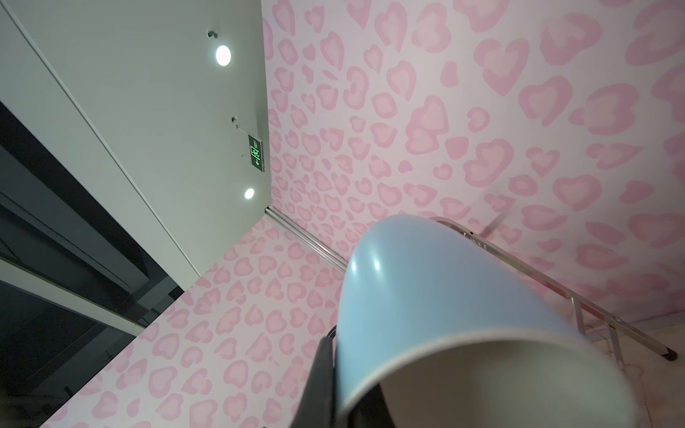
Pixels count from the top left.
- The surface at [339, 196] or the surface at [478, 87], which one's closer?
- the surface at [478, 87]
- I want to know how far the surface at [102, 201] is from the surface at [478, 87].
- 79.8 in
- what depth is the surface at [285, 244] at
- 38.2 in
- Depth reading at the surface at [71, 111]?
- 45.5 in
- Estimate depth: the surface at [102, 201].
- 58.3 in
